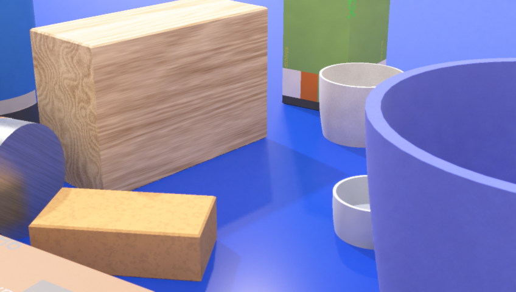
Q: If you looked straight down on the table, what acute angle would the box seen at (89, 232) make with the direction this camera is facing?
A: about 83 degrees
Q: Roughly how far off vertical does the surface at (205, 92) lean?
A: about 0 degrees
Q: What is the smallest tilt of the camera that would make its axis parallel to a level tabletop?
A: about 22 degrees
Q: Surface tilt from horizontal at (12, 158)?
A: about 90 degrees
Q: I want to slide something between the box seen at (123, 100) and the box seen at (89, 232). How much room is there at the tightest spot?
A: about 1.0 inches
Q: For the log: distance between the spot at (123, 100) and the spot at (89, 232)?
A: about 3.0 inches
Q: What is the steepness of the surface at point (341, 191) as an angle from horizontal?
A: about 89 degrees
